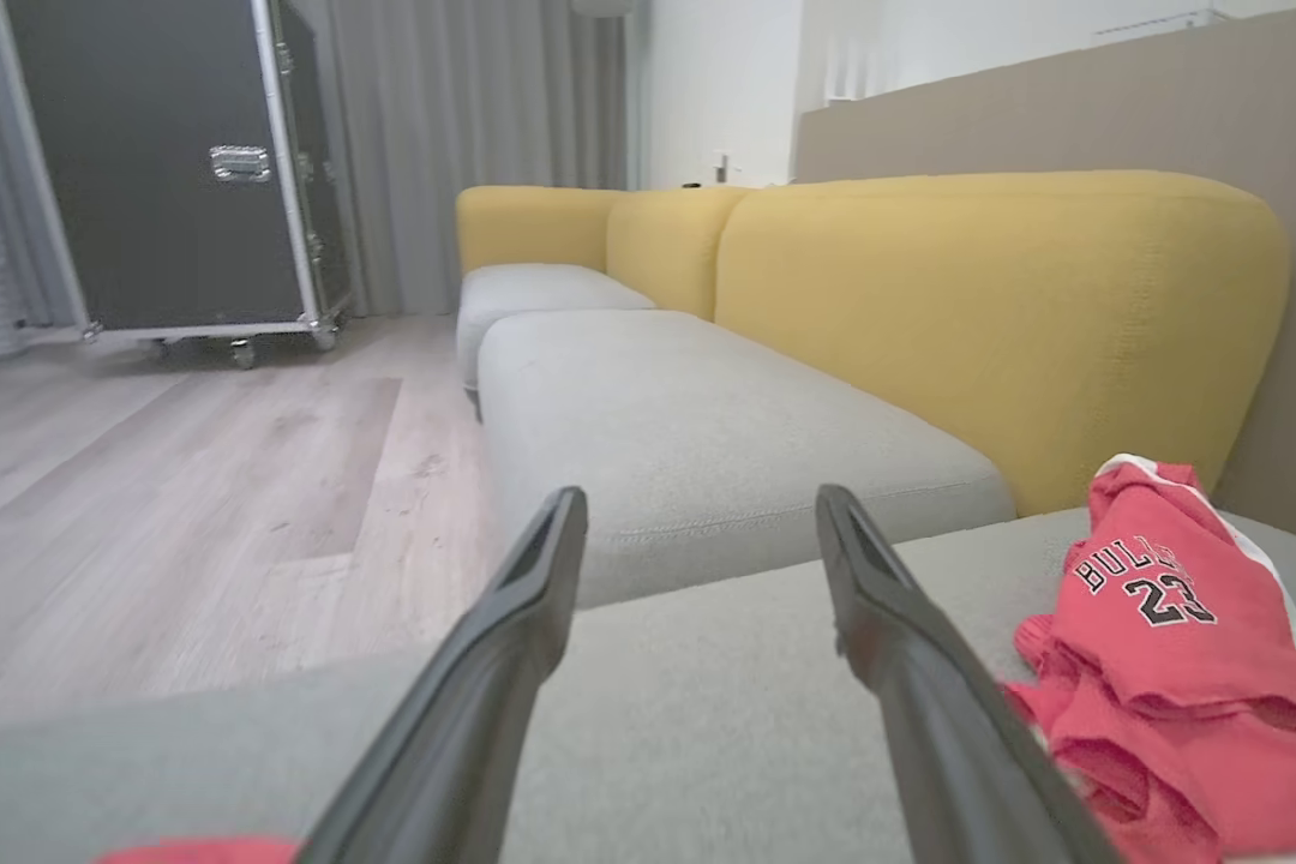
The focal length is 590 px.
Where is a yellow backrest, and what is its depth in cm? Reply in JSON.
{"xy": [1047, 307], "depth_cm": 68.7}
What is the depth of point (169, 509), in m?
1.13
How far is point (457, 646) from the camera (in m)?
0.07
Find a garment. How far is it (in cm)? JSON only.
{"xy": [1195, 706], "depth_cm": 23.4}
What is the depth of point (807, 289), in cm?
115.6
